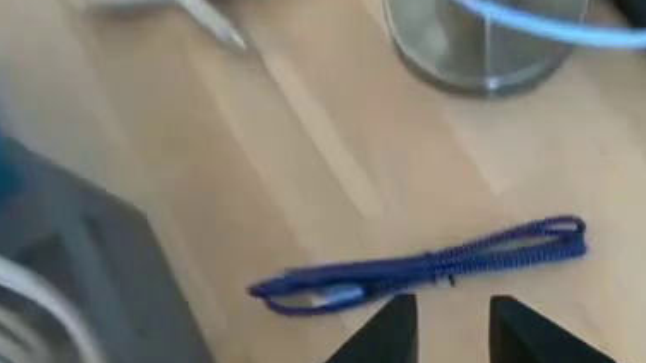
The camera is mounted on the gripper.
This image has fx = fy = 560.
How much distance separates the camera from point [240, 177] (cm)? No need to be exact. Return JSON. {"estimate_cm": 29}
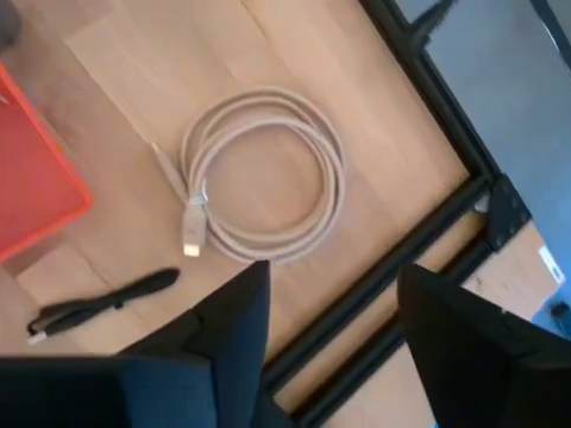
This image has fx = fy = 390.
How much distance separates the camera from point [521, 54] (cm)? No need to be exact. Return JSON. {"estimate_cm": 146}
